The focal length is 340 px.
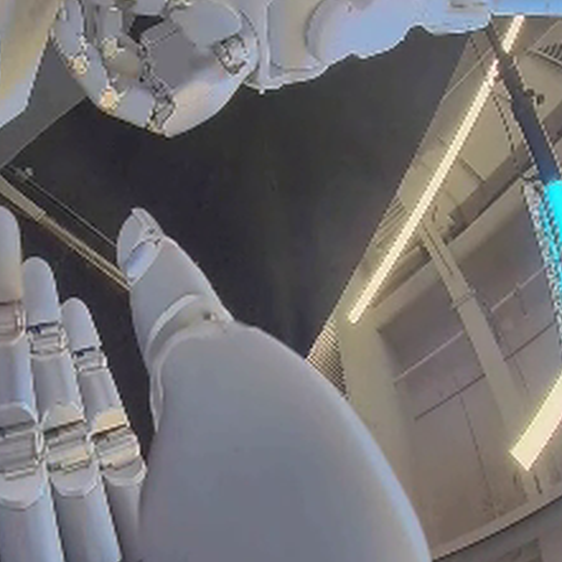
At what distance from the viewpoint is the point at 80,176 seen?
0.882m

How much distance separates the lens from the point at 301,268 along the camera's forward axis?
1.240m

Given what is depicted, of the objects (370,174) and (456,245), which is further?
(456,245)

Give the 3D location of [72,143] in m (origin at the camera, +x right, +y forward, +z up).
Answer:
(-0.566, 0.835, 0.341)

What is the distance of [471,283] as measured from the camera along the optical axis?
7.989ft

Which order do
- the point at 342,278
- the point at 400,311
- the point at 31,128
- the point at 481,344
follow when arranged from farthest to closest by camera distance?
the point at 400,311
the point at 481,344
the point at 342,278
the point at 31,128

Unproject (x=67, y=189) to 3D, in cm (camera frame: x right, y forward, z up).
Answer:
(-61.4, 87.8, 24.5)

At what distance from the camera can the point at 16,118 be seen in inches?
12.51

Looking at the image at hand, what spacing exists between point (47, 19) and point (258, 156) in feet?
2.593

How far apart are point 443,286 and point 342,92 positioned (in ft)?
6.692

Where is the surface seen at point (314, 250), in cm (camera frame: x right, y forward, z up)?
(11.7, 122.9, 8.7)

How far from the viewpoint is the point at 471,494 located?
201.7 cm

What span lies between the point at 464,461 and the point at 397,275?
53.55 inches

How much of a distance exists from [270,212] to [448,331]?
2102 millimetres

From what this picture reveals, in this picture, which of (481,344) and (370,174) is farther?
(481,344)

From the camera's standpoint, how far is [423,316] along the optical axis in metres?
2.911

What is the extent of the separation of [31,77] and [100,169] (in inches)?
26.11

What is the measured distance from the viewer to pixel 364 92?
3.514 feet

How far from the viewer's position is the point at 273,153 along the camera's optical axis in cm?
103.7

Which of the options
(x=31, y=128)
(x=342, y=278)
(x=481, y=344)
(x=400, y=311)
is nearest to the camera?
(x=31, y=128)

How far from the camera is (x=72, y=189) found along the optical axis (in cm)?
88.5

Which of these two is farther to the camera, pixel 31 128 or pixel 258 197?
pixel 258 197

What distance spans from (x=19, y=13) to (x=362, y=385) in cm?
229.2
